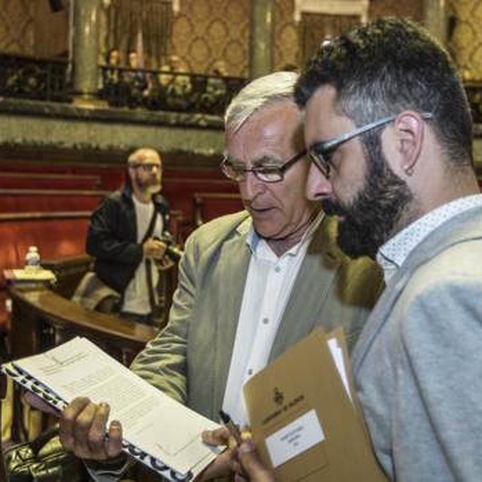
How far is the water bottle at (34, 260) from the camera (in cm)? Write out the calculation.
Endpoints: (34, 245), (32, 272)
Actual size ~ 12.1 cm
Size in pixels = sqrt((34 - 32)**2 + (272 - 245)**2) = 27 px
Focal length ~ 740 px
Depth = focal length * actual size / size in pixels = 740 * 12.1 / 27 = 331.6 cm
